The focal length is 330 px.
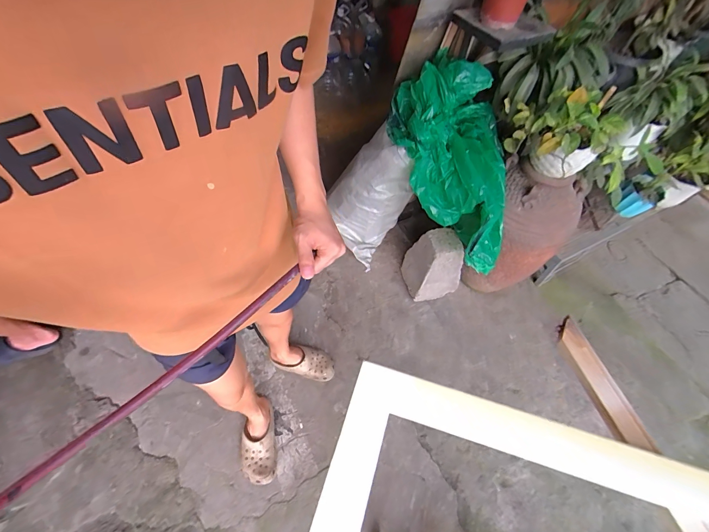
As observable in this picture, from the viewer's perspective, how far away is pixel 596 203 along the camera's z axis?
143.3cm

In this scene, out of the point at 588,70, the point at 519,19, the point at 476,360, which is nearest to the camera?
the point at 519,19

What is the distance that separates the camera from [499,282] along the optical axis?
1.283 meters

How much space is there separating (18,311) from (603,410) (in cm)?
55.4

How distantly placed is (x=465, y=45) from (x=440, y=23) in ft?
0.378

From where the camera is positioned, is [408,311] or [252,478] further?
[408,311]

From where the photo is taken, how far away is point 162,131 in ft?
0.766

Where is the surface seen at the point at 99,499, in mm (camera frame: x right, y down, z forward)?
(-788, 722, 1029)

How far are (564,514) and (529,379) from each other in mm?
437

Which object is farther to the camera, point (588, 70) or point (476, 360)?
point (476, 360)

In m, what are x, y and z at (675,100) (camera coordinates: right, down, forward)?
(1.097, -0.565, 1.136)

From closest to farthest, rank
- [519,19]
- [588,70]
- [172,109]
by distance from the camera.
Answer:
[172,109], [519,19], [588,70]

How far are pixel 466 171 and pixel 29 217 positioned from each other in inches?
41.91

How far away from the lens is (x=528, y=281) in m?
1.551

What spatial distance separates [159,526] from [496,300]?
1463mm

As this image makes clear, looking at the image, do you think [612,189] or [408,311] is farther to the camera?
[408,311]

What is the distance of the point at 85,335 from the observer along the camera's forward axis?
1332 mm

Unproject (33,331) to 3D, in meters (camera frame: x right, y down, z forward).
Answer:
(-1.129, 0.231, 1.171)

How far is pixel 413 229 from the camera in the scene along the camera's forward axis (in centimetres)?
169.6

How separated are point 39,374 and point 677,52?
8.526 feet

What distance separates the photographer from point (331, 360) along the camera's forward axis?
126.9 cm

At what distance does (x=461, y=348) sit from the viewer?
4.515ft

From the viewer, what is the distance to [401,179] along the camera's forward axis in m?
1.257
